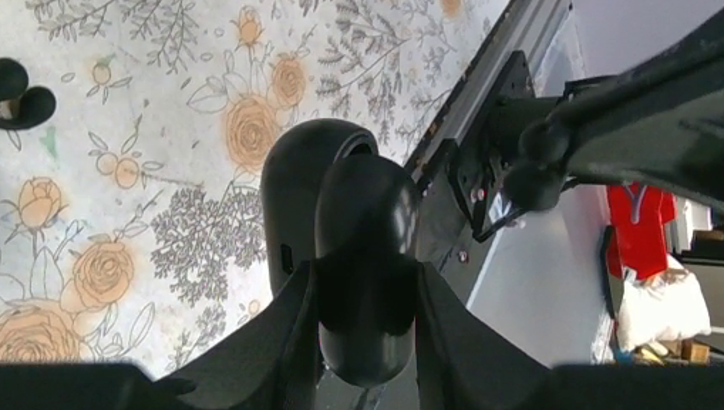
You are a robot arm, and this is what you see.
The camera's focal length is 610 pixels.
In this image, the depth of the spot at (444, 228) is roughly 49.3 centimetres.
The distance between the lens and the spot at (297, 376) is 9.3 centimetres.
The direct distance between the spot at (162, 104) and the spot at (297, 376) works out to 21.2 centimetres.
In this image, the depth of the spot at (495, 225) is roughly 57.5 centimetres.
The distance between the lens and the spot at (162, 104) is 27.6 centimetres.
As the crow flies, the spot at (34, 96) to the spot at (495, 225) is 43.4 centimetres.
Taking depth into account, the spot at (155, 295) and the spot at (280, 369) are 21.1 centimetres apart.
